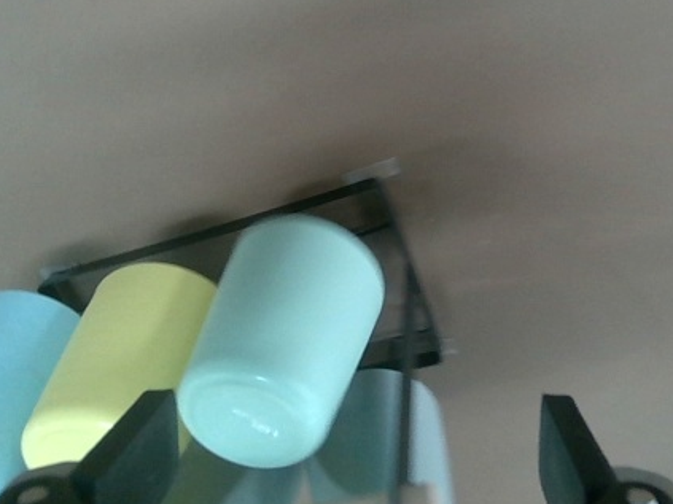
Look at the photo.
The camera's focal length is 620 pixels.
### From the camera's view, is the claim 'the yellow cup near x=134, y=339 is not right of the light blue cup near x=296, y=307' mistaken? Format: JSON
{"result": "no"}

### Reading this photo right to left, which comes first, the light blue cup near x=296, y=307 or the yellow cup near x=134, y=339? Format: JSON
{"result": "the light blue cup"}

